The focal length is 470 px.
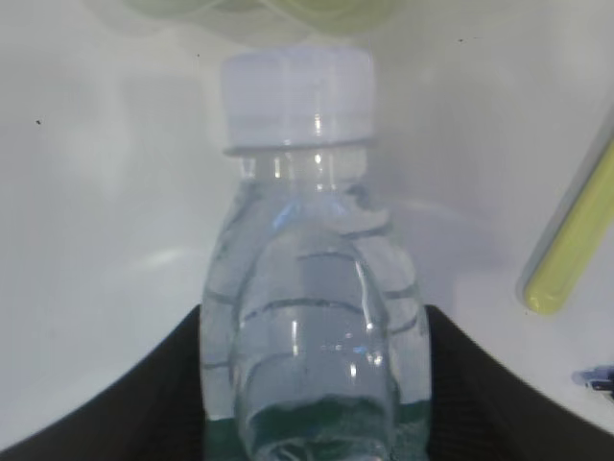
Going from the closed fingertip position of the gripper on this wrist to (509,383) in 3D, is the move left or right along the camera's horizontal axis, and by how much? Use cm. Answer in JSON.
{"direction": "right", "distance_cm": 3.3}

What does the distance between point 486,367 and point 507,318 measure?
0.432 ft

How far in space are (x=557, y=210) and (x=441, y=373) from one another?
149 millimetres

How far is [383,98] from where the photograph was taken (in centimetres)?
21.7

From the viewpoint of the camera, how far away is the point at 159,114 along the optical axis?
216mm

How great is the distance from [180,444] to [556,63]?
0.219 metres

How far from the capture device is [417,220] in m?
0.211

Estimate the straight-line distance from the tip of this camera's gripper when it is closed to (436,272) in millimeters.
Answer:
104

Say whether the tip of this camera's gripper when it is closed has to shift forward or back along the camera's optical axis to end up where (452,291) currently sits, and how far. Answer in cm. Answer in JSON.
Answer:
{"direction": "forward", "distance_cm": 8.7}

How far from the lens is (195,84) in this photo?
218 mm

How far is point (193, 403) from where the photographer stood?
94 millimetres

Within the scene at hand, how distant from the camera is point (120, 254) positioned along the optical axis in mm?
210

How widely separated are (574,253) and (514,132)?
0.059m

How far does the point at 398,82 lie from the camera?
0.713 feet

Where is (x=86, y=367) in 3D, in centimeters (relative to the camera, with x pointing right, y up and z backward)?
(-9.5, -6.5, -20.5)

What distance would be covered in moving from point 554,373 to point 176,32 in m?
0.226

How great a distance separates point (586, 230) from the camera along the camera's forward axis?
0.672 ft

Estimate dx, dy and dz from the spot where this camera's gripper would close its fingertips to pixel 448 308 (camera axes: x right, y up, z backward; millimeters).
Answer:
(59, -9, -87)

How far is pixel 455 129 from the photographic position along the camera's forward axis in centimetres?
21.5

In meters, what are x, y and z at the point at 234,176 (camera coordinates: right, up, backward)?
(-0.033, 0.018, -0.213)

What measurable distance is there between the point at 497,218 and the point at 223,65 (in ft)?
0.466

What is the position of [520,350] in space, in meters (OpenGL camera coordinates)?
(0.092, -0.058, -0.205)
